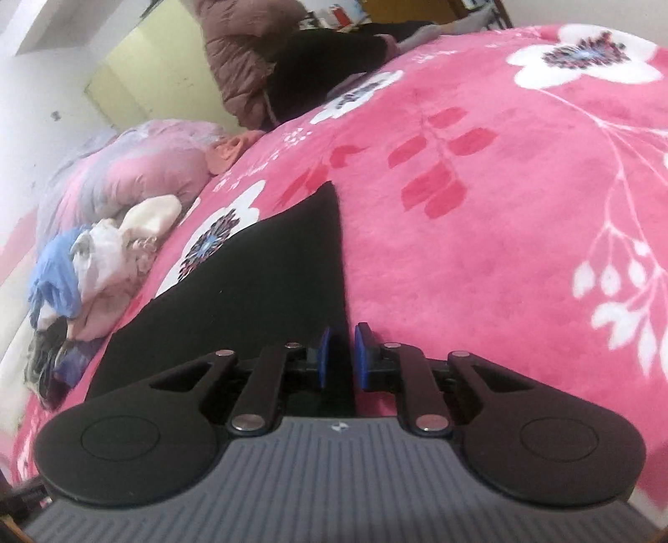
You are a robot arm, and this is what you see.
camera-to-pixel (403, 307) distance:
161 millimeters
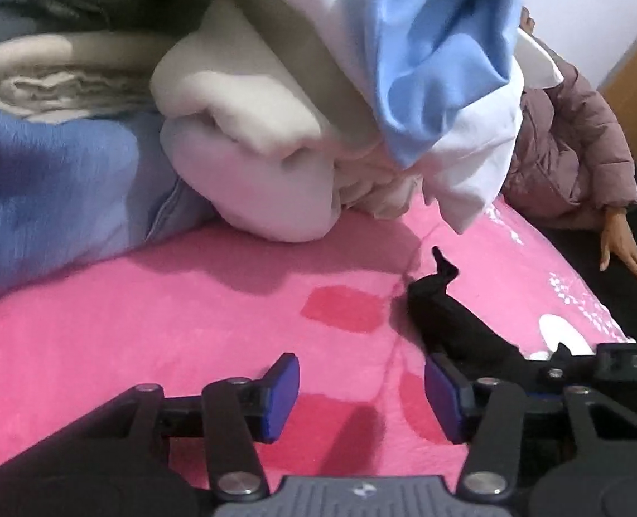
camera-to-pixel (537, 304) distance:
391 millimeters
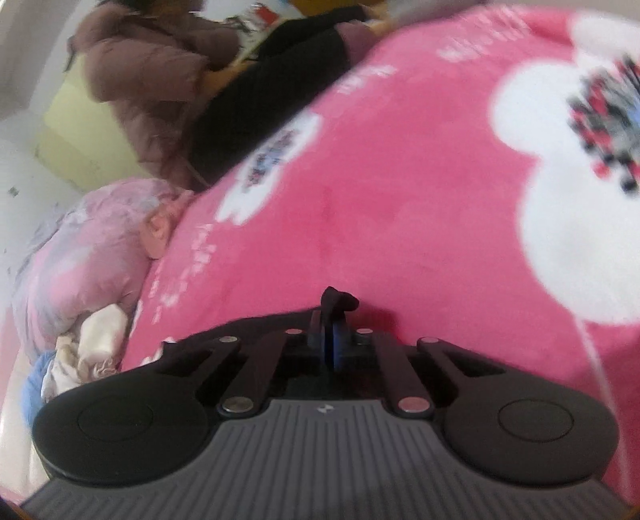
camera-to-pixel (375, 327) distance:
149 millimeters
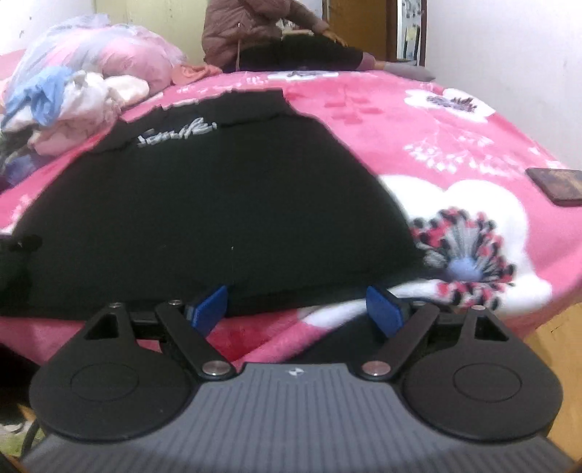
camera-to-pixel (494, 120) distance:
419 millimeters
